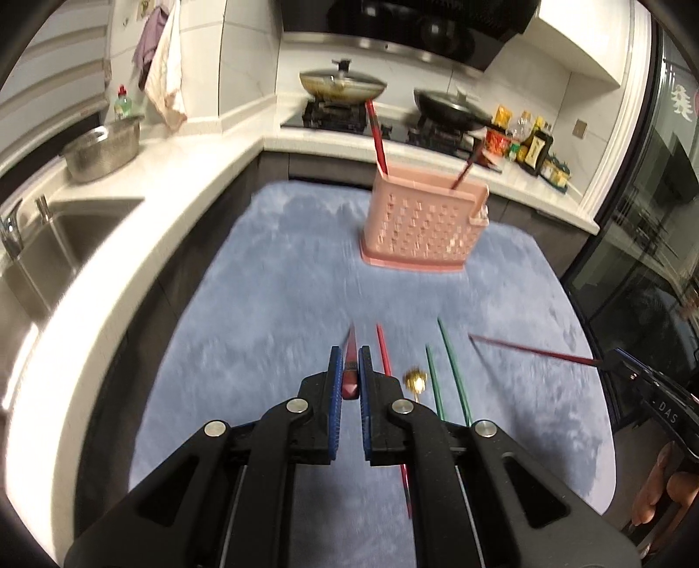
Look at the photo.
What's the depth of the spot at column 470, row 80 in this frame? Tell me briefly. Looking through the camera, the spot at column 470, row 80 is about 0.899 m away.
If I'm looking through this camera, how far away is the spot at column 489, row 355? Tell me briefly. The camera is separated from the spot at column 489, row 355 by 0.333 m.
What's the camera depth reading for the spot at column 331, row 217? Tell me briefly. The depth of the spot at column 331, row 217 is 0.493 m.
